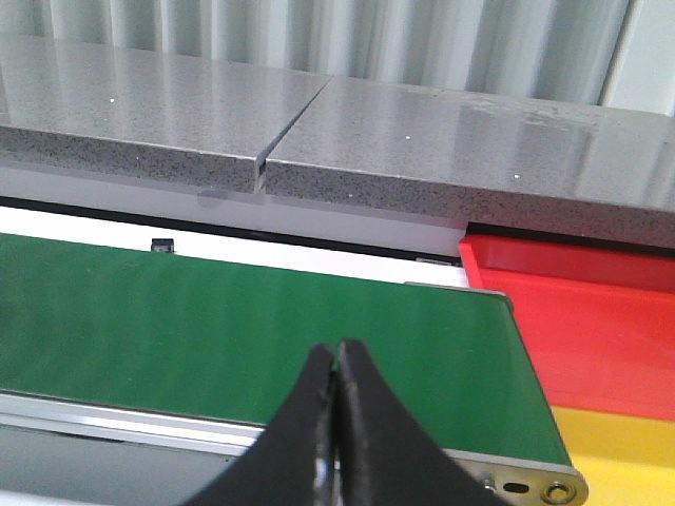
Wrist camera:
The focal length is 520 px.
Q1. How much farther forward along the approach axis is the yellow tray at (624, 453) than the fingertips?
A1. 16.9 cm

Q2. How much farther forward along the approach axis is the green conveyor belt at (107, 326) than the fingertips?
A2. 16.8 cm

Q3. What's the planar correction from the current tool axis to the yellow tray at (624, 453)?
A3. Right 18.1 cm; down 17.4 cm

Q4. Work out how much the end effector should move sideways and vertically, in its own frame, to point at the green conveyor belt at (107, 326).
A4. Left 13.6 cm; down 8.2 cm

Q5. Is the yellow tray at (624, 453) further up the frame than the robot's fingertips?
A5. No

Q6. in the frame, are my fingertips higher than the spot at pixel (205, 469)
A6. Yes

